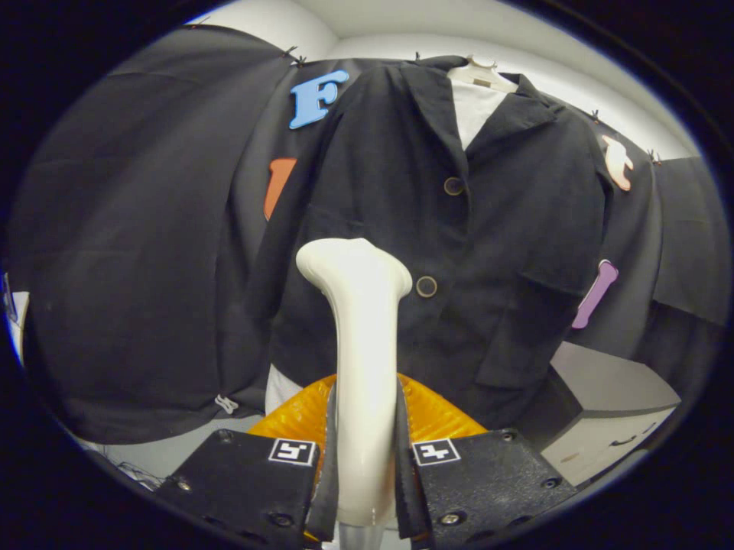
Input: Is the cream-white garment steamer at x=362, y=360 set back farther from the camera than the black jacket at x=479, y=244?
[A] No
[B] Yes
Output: [A] No
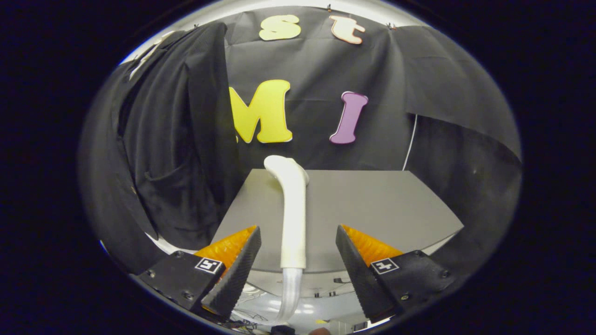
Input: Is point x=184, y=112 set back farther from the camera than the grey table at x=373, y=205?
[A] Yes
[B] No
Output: [B] No
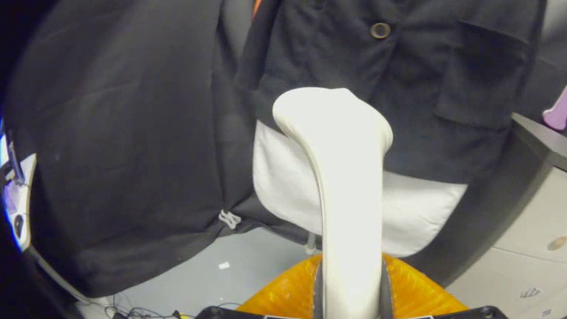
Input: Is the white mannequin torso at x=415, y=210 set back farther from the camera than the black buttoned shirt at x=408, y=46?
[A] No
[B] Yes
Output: [B] Yes
